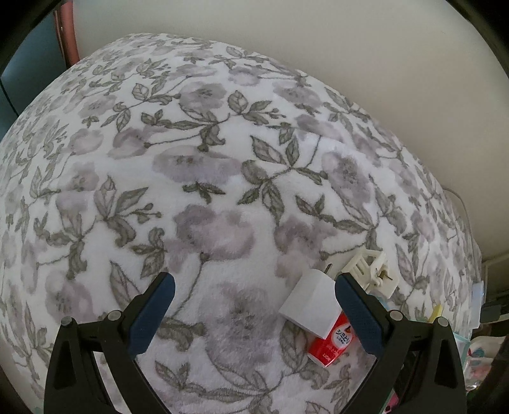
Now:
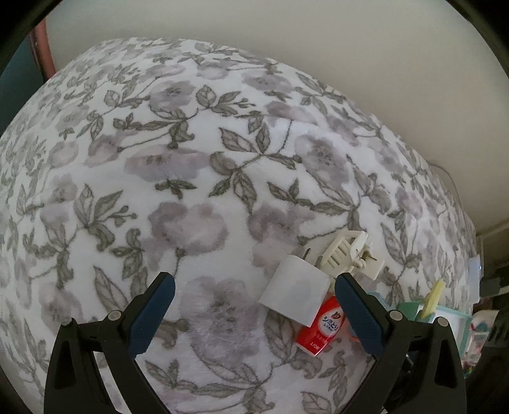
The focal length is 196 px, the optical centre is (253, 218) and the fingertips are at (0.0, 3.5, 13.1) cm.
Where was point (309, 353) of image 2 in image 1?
[320, 364]
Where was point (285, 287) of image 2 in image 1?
[304, 299]
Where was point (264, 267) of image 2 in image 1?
[286, 278]
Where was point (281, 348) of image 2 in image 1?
[293, 358]
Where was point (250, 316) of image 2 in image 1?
[268, 325]
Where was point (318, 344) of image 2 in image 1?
[329, 355]
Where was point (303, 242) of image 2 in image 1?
[325, 257]
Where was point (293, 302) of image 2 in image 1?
[310, 313]
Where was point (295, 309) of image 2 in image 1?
[311, 320]
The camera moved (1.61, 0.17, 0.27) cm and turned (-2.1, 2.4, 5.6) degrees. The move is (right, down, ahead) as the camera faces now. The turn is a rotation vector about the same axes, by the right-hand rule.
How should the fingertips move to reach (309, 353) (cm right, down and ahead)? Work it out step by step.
Match in image 1: (320, 364)
Lens distortion: too large to triangulate
Estimated depth ≈ 12.3 cm
Right of the camera ≈ 4.4 cm
Down from the camera ≈ 10.6 cm
Offset = (right, down, depth) − fingertips = (4.4, 10.6, 12.3) − (0.0, 3.5, 13.1) = (4.4, 7.1, -0.8) cm
Is that point where the fingertips would close? no
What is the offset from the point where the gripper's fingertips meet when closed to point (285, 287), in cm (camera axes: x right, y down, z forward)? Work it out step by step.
Match in image 1: (304, 299)
Lens distortion: too large to triangulate
Estimated depth ≈ 12.8 cm
Right of the camera ≈ 2.2 cm
Down from the camera ≈ 4.7 cm
Offset = (right, down, depth) − fingertips = (2.2, 4.7, 12.8) − (0.0, 3.5, 13.1) = (2.2, 1.2, -0.3) cm
Is that point where the fingertips would close? maybe
